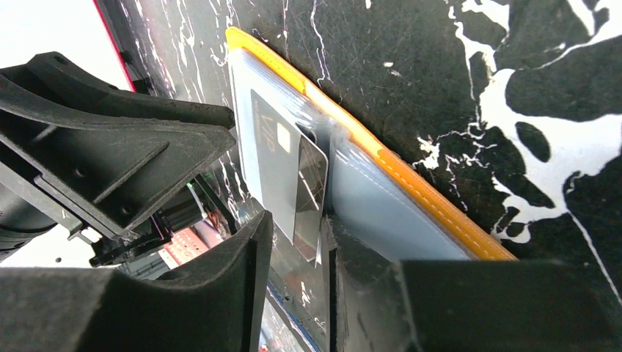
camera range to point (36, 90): 18.0 cm.
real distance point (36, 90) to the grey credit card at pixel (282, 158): 15.3 cm.
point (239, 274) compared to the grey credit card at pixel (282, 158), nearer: Point (239, 274).
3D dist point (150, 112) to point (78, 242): 28.0 cm.
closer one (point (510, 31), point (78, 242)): Point (510, 31).
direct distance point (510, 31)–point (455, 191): 4.4 cm.
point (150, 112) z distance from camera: 20.1 cm.
